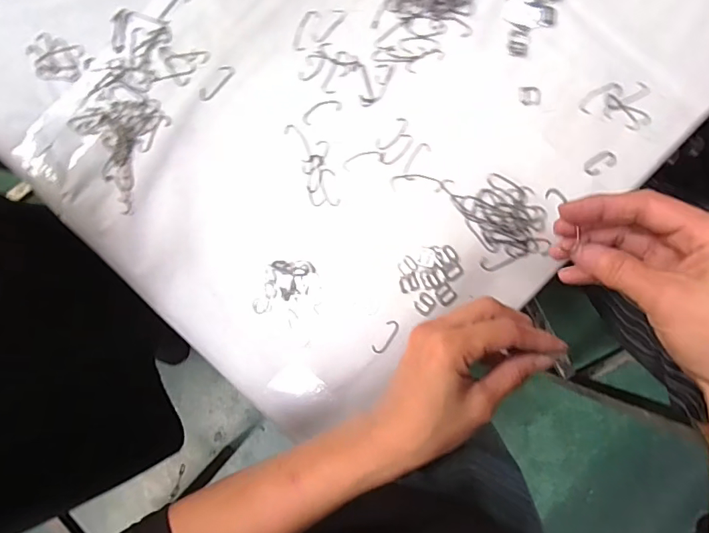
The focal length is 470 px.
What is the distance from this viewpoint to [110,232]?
0.47 meters

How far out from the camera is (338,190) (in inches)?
18.08

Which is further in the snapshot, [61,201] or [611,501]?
[611,501]

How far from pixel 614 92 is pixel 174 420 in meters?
0.86

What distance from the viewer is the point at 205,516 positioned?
283 mm

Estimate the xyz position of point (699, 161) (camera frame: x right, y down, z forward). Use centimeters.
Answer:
(42.3, -12.8, 57.8)

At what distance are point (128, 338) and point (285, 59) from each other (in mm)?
555

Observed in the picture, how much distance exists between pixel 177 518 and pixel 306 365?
0.19 meters

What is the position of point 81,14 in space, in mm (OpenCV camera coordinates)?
(-277, -255, 478)

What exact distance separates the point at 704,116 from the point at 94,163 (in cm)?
58.6

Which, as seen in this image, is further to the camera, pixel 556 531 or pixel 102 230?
pixel 556 531

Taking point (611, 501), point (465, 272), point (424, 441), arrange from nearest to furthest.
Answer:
1. point (424, 441)
2. point (465, 272)
3. point (611, 501)

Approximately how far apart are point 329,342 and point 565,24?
14.97 inches

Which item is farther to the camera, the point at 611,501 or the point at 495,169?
the point at 611,501

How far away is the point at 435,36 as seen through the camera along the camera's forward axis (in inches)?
18.02

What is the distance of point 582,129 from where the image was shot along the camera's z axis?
45.0 centimetres

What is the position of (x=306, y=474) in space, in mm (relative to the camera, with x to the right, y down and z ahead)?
(-28, 123, 279)

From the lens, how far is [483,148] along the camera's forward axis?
0.45 metres

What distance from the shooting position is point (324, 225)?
1.504ft

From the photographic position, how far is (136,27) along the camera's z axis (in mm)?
473

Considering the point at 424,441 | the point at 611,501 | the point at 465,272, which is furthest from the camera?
the point at 611,501

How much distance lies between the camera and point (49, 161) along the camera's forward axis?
0.48 meters

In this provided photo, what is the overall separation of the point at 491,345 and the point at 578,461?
114.9 cm
